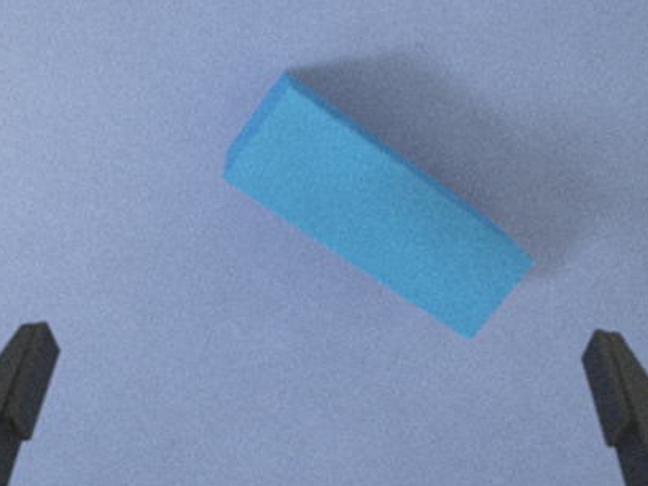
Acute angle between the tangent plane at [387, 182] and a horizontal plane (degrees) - 0°
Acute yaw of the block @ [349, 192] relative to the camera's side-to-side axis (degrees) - 36°
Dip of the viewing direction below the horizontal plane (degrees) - 68°
